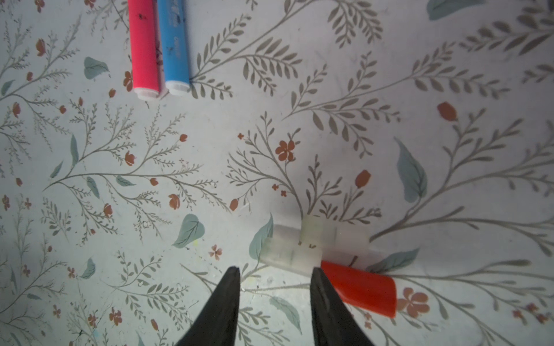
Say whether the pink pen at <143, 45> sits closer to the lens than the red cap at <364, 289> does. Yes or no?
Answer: No
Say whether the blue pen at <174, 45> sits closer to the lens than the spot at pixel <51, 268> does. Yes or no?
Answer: Yes
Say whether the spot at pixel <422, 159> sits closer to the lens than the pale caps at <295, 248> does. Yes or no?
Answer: Yes
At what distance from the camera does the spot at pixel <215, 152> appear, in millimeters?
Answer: 138 mm
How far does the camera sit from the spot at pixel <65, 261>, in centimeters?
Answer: 19.9 cm
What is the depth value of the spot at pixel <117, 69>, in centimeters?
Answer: 16.3 cm
